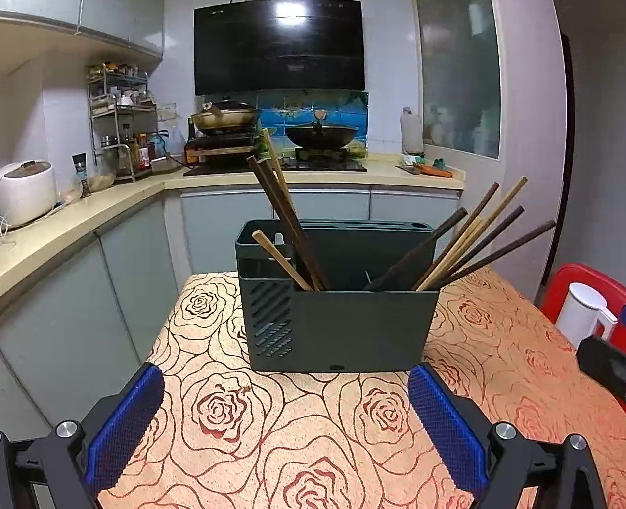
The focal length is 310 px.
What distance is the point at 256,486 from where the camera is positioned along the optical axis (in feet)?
0.67

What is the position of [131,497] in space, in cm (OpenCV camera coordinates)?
(-15.6, 21.2, 16.7)

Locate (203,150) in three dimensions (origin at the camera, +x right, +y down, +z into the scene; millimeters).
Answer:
(-445, -443, 1165)

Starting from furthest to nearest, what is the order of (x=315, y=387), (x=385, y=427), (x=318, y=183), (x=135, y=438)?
1. (x=318, y=183)
2. (x=315, y=387)
3. (x=385, y=427)
4. (x=135, y=438)

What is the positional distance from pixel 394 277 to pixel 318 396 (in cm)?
15.7

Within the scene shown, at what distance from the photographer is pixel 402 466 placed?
0.731 feet

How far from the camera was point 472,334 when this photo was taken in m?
0.41

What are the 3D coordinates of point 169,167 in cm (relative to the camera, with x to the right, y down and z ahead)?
(-66.5, -42.4, 129.2)

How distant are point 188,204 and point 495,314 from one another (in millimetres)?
1078

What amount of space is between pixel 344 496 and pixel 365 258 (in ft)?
0.78

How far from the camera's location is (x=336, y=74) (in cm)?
131.8

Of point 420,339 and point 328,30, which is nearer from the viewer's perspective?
point 420,339

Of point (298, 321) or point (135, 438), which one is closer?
point (135, 438)

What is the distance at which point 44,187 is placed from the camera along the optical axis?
697mm

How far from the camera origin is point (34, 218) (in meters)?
0.69

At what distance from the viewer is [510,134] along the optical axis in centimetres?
77.1

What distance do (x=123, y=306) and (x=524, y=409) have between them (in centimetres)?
99.9

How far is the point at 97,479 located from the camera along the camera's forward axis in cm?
4.4

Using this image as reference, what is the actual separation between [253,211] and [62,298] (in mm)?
750

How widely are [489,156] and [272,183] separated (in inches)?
38.77

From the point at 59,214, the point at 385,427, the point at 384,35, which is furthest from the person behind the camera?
the point at 384,35

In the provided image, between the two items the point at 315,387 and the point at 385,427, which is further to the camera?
the point at 315,387

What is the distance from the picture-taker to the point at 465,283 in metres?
0.55
